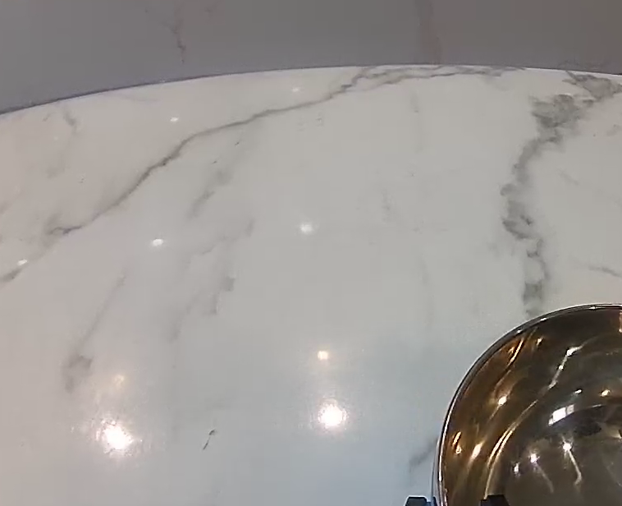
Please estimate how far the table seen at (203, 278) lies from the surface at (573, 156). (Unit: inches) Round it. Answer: 10
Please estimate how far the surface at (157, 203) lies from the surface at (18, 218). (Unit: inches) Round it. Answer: 4
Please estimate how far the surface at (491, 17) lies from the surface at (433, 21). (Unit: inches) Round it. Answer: 5
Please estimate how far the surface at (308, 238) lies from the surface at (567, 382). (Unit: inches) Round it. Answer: 7
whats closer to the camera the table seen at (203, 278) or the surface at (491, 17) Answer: table seen at (203, 278)
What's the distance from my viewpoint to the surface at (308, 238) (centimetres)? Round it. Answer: 31
